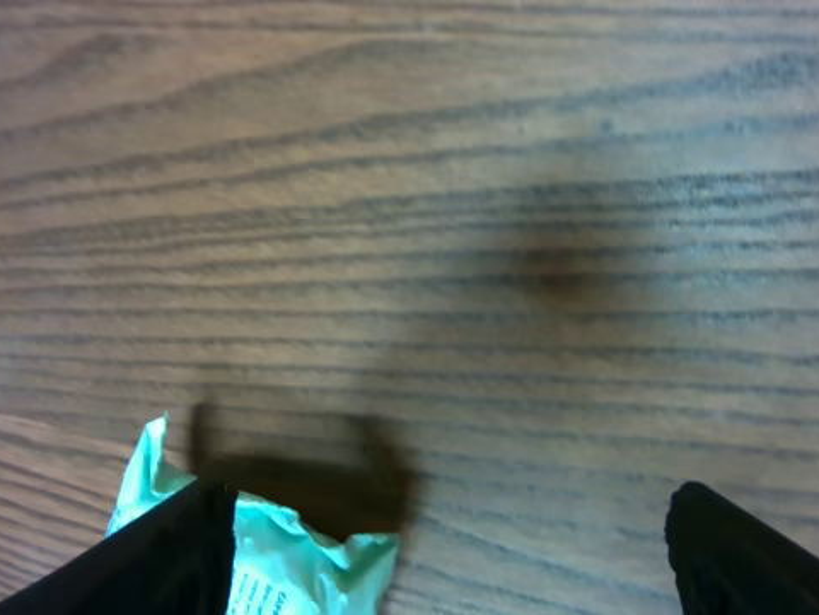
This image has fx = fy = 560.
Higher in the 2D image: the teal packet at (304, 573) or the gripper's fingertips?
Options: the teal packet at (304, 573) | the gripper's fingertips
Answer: the gripper's fingertips
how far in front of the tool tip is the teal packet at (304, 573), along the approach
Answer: 1.9 cm.
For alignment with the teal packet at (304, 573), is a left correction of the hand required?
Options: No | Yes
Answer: Yes
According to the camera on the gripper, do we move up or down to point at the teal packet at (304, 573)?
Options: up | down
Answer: down
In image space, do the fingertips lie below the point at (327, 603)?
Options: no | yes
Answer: no
